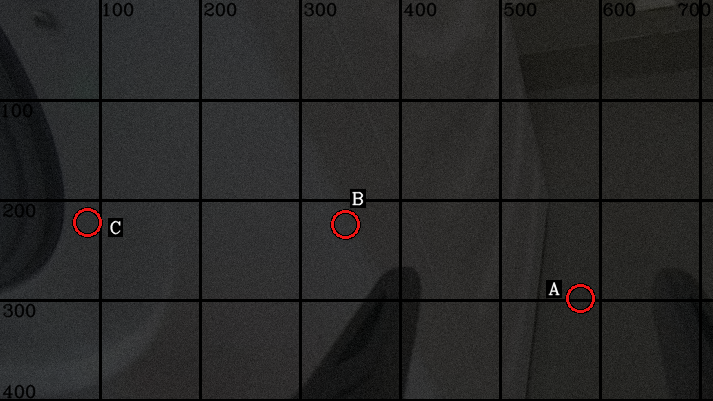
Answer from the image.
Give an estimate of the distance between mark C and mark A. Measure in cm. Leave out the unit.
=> 50.9
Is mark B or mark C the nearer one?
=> mark B
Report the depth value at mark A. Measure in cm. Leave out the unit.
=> 66.7
